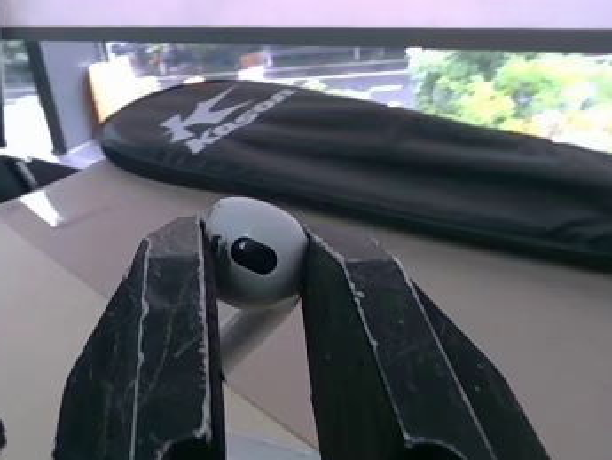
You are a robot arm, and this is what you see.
Prompt: What's the depth to point column 417, row 119?
Response: Roughly 592 mm.

Prompt: Depth of point column 243, row 112 from the viewer?
Response: Close to 708 mm.

Prompt: What's the distance to point column 453, row 38 from the camera position?
Response: I'd estimate 836 mm.

